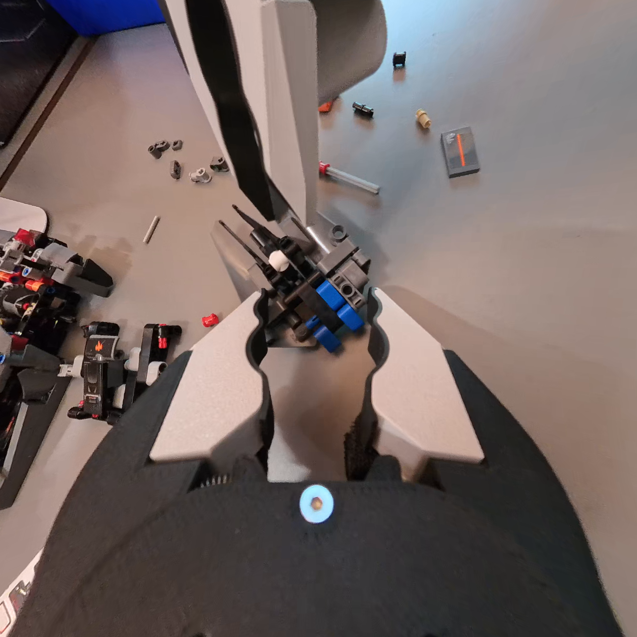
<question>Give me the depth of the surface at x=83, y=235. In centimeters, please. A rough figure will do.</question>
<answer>24 cm</answer>
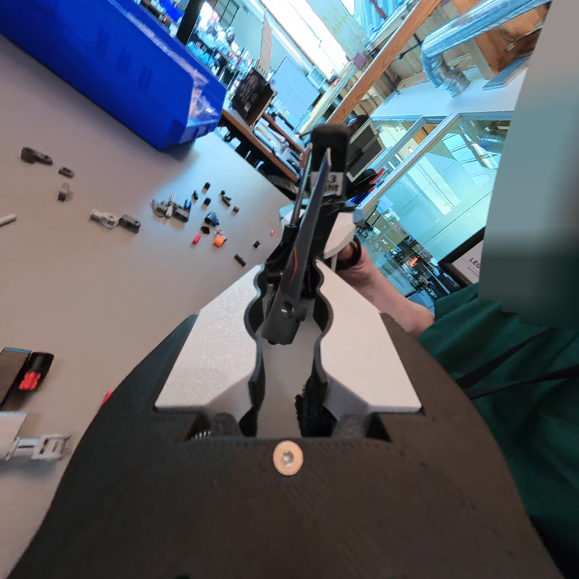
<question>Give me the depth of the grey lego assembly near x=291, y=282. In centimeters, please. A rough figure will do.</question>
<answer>13 cm</answer>
